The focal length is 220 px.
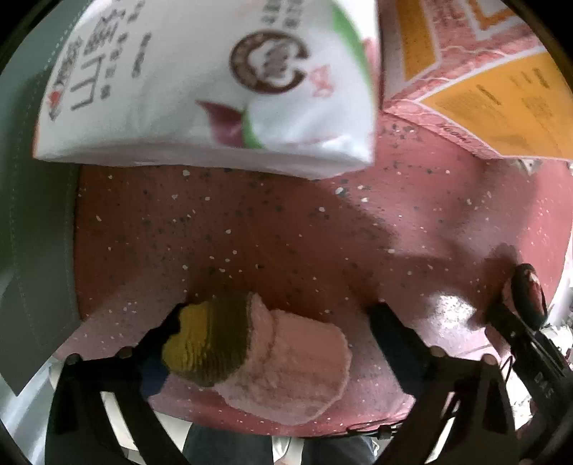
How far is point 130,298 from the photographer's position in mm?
126

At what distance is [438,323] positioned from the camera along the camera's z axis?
13.1 cm

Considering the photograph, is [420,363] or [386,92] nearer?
[420,363]

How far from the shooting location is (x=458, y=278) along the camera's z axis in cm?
12.1

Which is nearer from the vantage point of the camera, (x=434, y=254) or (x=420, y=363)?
(x=420, y=363)

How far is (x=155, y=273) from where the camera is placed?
121mm

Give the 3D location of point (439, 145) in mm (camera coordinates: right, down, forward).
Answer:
(99, -62, 100)

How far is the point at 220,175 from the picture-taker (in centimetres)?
10.7

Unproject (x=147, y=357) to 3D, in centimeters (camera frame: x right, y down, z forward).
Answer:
(-5.3, 4.4, 6.7)

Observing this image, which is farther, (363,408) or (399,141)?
(363,408)

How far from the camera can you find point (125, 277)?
12.2cm

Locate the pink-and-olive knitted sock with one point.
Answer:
(258,354)

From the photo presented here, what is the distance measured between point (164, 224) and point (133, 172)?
0.131ft

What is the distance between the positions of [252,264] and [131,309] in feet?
0.33

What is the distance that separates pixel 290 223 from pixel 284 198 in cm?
1.3

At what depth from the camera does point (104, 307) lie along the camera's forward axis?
0.422 feet

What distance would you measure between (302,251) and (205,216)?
0.180 ft

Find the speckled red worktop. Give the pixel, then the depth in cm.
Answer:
(287, 233), 11.4 cm

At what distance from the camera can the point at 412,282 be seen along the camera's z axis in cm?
12.1
